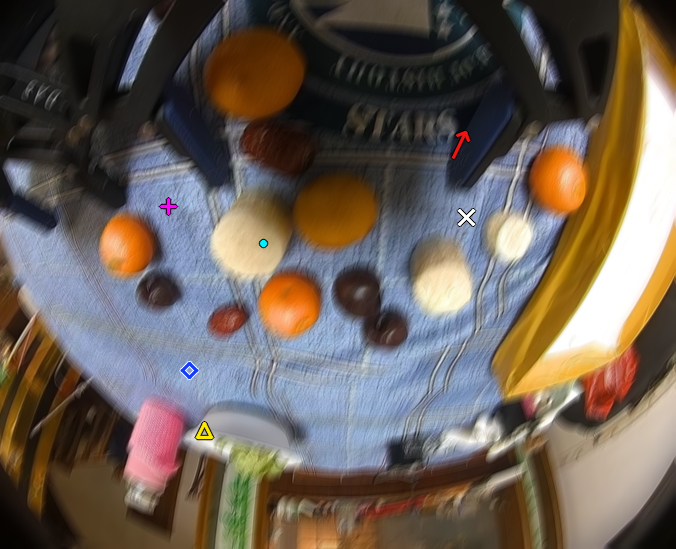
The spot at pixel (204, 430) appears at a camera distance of 21.4 centimetres.
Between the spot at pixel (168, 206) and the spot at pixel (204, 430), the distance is 24.1 centimetres.
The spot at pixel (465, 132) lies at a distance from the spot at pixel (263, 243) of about 9.4 centimetres.
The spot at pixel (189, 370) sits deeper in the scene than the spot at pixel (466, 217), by 9.3 centimetres.
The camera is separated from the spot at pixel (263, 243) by 9.7 centimetres.
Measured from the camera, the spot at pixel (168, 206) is 11.5 centimetres away.
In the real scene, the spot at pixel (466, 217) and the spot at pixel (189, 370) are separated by 26.7 centimetres, point to point.
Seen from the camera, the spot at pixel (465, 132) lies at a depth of 8.7 centimetres.
